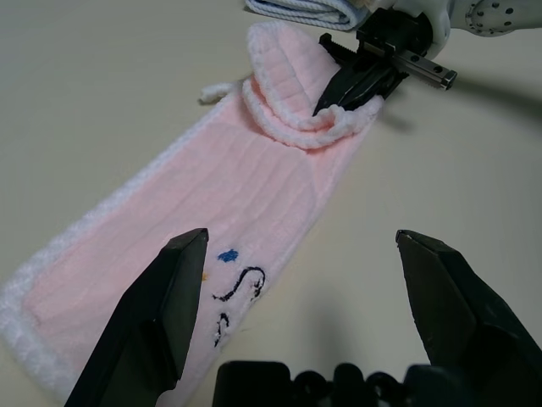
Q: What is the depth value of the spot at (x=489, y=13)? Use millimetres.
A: Its depth is about 285 mm.
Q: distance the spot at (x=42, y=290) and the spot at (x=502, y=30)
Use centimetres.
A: I get 39.8 cm.
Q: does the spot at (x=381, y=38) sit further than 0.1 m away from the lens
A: Yes
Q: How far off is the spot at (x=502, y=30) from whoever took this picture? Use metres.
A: That's 0.292 m.
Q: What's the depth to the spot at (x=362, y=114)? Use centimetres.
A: That's 26.9 cm.
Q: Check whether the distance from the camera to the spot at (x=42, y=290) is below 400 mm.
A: Yes
